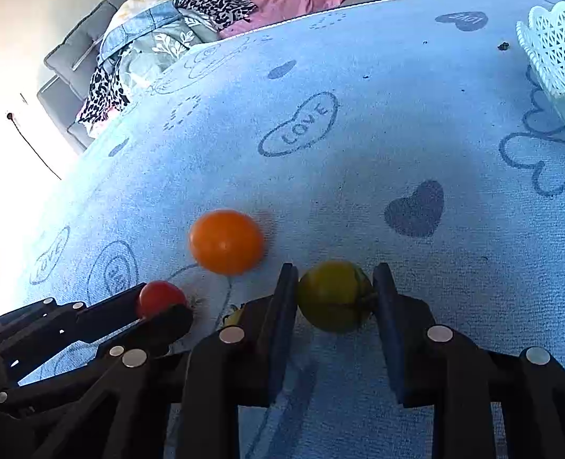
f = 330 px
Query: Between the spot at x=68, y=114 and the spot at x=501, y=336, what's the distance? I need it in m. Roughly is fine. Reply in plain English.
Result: The distance of the spot at x=68, y=114 from the spot at x=501, y=336 is about 1.93 m.
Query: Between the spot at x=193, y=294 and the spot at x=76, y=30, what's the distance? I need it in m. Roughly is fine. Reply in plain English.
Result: The distance of the spot at x=193, y=294 from the spot at x=76, y=30 is about 1.88 m.
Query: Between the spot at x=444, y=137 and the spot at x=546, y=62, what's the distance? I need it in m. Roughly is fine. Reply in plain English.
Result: The distance of the spot at x=444, y=137 from the spot at x=546, y=62 is about 0.08 m.
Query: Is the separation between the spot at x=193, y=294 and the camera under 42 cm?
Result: yes
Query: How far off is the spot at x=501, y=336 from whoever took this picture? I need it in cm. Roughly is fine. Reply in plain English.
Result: The camera is separated from the spot at x=501, y=336 by 10 cm.
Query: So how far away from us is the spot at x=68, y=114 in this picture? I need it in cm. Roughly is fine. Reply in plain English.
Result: The estimated depth of the spot at x=68, y=114 from the camera is 141 cm.
